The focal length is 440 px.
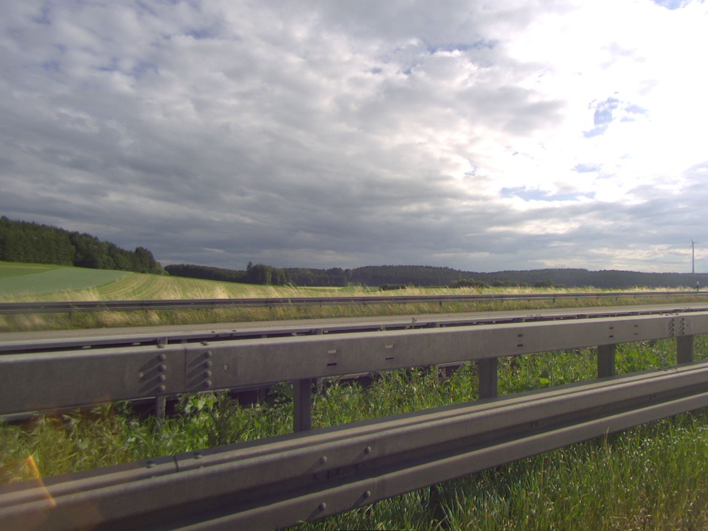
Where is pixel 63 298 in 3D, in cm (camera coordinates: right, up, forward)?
(-876, -95, 1362)

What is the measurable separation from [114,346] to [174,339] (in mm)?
1230

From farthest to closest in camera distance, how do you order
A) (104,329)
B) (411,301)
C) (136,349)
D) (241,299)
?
(411,301)
(241,299)
(104,329)
(136,349)

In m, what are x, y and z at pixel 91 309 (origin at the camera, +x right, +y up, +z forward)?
(-7.87, -1.27, 13.53)

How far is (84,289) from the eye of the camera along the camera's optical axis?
14.0 meters

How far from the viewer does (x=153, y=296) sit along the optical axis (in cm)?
1549

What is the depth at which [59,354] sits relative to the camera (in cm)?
864

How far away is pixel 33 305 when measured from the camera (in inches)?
509

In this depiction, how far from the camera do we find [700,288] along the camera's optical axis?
31.7m

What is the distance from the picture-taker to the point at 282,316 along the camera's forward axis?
51.8 ft

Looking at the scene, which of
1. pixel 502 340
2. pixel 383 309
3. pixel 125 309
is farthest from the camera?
pixel 383 309

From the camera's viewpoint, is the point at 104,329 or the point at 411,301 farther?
the point at 411,301

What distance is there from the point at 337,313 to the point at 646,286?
24863 millimetres

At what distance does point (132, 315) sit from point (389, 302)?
9.58 metres

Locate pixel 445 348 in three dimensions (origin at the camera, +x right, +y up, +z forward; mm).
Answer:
(2037, -1768, 9573)

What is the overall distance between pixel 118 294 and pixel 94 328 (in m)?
2.75

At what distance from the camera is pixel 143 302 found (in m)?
14.2

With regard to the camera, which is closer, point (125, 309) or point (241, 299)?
point (125, 309)

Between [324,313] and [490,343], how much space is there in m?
7.87

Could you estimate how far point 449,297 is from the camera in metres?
20.0

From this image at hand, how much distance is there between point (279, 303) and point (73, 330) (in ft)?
21.6

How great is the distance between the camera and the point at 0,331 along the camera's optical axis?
11.7 metres
